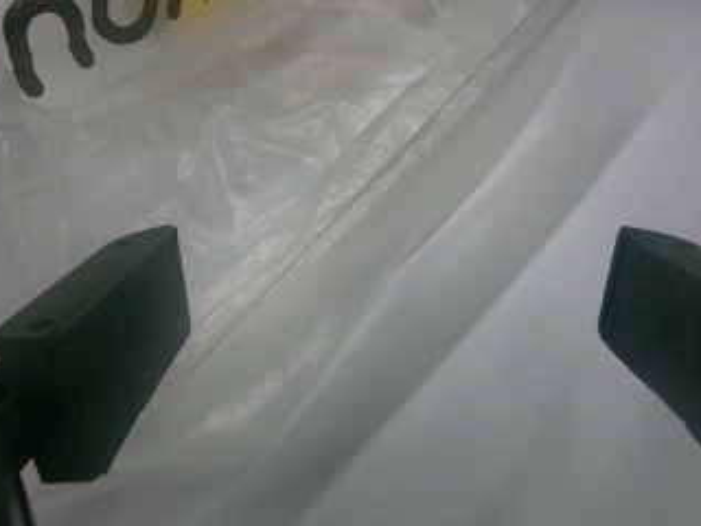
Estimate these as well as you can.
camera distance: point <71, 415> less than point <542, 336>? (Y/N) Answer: Y.
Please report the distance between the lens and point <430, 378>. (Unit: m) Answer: 0.129 m.
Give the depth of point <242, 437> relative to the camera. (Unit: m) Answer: 0.120 m.
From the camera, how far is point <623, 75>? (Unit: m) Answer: 0.235 m.
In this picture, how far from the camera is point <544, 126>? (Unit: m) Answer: 0.206 m.
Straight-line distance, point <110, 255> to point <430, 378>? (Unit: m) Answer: 0.085 m.
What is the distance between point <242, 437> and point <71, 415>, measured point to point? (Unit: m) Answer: 0.061 m.
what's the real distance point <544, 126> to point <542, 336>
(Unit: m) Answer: 0.112 m.
